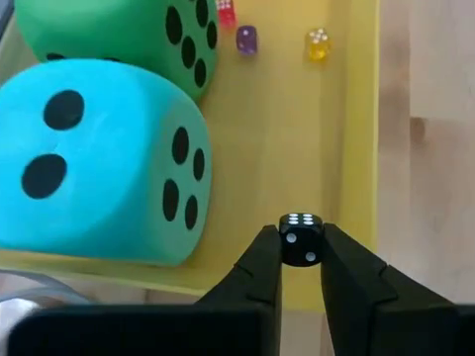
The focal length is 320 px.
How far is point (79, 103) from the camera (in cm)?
11.9
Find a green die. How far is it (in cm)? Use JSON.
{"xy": [154, 35], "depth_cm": 14.7}
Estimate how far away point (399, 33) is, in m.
0.213
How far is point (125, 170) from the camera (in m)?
0.110
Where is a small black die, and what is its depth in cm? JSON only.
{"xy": [300, 223], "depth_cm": 9.2}
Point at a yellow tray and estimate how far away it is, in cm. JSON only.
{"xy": [288, 108], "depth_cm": 20.2}
